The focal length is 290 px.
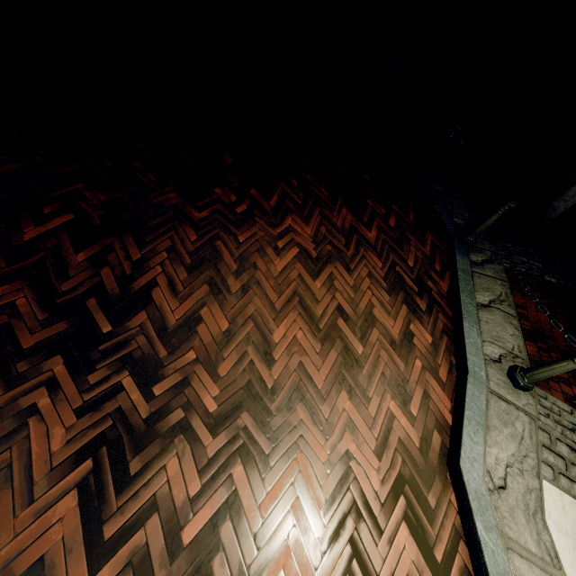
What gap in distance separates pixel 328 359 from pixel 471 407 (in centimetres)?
157

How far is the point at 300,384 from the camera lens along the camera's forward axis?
9.10ft

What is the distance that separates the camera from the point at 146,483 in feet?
6.72

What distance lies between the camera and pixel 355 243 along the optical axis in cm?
414

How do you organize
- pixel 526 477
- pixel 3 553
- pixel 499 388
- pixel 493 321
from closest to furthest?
pixel 3 553 → pixel 526 477 → pixel 499 388 → pixel 493 321

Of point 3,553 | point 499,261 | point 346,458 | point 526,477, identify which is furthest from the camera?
point 499,261

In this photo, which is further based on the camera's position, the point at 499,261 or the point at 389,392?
the point at 499,261

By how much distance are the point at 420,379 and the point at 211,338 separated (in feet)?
7.61

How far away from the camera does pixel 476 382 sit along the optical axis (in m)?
3.21

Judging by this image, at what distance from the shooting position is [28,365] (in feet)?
7.26

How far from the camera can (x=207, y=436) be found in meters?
2.31

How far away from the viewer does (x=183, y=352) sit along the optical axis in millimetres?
2611

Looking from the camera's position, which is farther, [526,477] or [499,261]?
[499,261]

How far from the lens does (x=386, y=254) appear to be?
422 centimetres

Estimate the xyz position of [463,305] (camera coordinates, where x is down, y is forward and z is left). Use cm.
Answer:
(23, 383, -233)

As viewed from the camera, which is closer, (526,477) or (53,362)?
(53,362)

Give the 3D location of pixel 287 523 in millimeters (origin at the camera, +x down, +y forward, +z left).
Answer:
(1770, 2166, 3)

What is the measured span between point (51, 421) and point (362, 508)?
2478 millimetres

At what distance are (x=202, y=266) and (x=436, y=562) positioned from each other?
132 inches

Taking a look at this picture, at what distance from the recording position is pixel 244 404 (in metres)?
2.53

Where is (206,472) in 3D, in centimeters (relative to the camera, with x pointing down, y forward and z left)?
(140, 218, 62)

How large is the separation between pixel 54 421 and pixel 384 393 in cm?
284

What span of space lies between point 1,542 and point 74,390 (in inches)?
34.8
